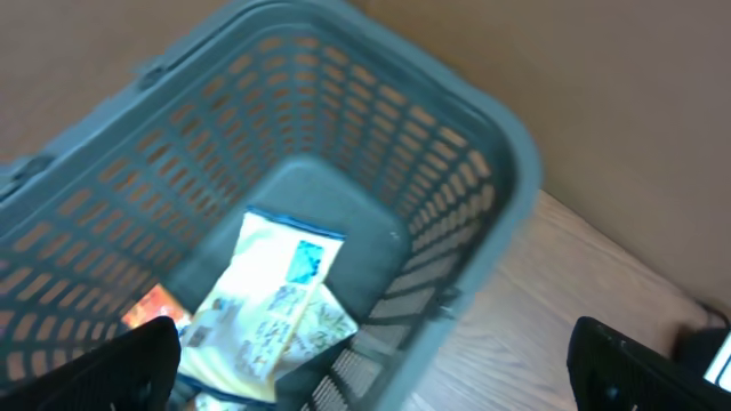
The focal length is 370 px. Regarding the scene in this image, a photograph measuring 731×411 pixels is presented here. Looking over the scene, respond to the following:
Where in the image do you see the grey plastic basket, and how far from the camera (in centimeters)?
(503,131), 30.1 centimeters

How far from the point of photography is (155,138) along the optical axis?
31.6 cm

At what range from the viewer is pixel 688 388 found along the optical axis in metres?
0.060

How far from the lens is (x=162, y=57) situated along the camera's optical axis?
0.289 meters

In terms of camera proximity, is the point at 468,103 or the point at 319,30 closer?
the point at 468,103

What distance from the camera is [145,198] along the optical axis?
35.1 cm

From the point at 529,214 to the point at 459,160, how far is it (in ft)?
0.323

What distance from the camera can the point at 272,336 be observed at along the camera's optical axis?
1.312ft

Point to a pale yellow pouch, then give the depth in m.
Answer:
[268,301], 0.430 m

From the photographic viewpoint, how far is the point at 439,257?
1.163 ft

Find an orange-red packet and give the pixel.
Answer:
(150, 311)

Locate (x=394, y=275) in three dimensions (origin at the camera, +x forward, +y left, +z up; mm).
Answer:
(503, -37, -94)

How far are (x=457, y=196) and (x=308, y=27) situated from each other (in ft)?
0.716

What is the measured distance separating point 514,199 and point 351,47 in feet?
0.642

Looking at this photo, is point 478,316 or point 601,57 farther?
point 478,316

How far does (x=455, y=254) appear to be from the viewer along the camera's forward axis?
0.314 metres

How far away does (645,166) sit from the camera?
1.555 feet

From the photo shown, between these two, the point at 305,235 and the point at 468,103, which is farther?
the point at 305,235

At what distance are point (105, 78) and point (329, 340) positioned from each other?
1.286 ft

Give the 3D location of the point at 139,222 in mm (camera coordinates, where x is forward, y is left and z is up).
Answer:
(365, 225, -16)
